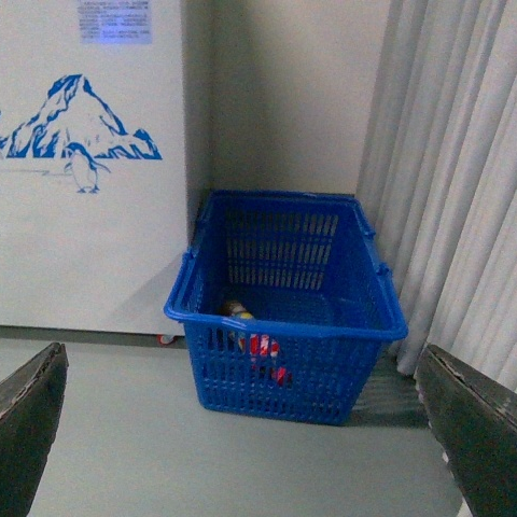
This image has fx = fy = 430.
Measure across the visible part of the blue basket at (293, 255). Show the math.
True size ≈ 33.7 cm
Edge pixels: (168, 300), (401, 313)
Apparent size = √((401 - 168)² + (313 - 300)²) = 233 px
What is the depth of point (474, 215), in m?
0.581
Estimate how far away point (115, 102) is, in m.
0.640
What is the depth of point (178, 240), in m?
0.766
